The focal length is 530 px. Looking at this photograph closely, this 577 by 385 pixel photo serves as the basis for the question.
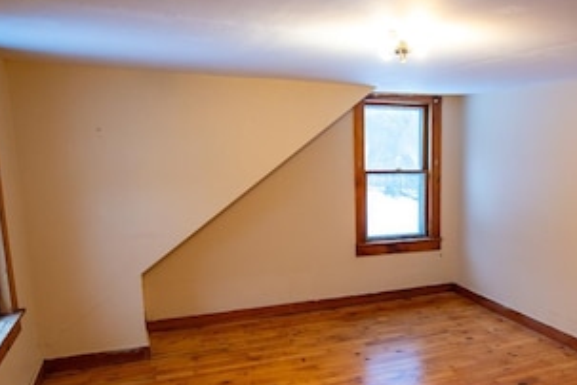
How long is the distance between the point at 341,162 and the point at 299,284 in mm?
1206

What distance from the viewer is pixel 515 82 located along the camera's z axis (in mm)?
3942

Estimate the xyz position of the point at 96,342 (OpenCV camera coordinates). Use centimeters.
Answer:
(-131, 109, 413)

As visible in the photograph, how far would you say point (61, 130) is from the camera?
159 inches

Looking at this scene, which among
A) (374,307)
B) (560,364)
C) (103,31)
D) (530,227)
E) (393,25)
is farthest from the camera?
(374,307)

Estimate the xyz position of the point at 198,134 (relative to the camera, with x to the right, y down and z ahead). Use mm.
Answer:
(-601, -408, 4216)

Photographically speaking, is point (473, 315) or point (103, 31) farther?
point (473, 315)

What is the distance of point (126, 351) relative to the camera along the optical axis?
4.17 meters

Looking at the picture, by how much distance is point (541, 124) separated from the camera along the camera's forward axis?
157 inches

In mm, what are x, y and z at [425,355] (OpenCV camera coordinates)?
(1032, 1228, 3789)

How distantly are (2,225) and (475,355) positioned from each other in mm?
3089

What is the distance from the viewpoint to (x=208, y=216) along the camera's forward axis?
4.26 metres

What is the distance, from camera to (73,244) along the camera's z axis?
4078mm

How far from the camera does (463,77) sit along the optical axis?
12.1ft

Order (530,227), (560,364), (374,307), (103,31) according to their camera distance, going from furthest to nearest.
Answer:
(374,307) → (530,227) → (560,364) → (103,31)

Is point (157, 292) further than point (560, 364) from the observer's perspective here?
Yes

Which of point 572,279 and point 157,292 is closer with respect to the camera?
point 572,279

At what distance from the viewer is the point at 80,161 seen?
4058 mm

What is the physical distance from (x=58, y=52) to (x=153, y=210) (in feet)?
4.00

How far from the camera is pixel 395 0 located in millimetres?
1841

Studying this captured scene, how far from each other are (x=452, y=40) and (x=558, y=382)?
232 centimetres

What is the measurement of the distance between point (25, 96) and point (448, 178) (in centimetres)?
354

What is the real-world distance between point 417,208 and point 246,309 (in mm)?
1973
